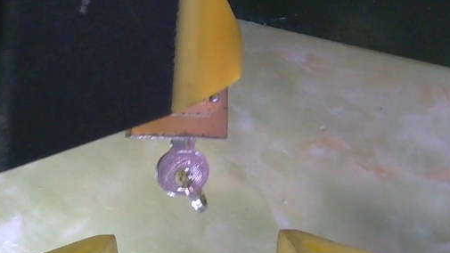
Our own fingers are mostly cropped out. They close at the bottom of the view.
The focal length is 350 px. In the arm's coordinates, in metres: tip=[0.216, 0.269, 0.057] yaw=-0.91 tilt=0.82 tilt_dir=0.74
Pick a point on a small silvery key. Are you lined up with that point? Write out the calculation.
Small silvery key: at (183, 170)
Going straight down, the gripper lands at: (207, 250)
Error right in the image ~ -0.005 m
Error up in the image ~ 0.024 m
Image right, in the arm's axes = (cos(yaw), sin(yaw)) = (cos(-0.91), sin(-0.91)) = (0.614, -0.790)
Image up, in the arm's axes = (-sin(yaw), cos(yaw)) = (0.790, 0.614)
Move = error right * image right + error up * image up = -0.005 * (0.614, -0.790) + 0.024 * (0.790, 0.614) = (0.016, 0.019) m
New position = tip + move = (0.216, 0.269) + (0.016, 0.019) = (0.232, 0.288) m
Distance to move = sqrt(0.016**2 + 0.019**2) = 0.025 m
Lined up (within 0.02 m)? 0.025 >= 0.02, so no
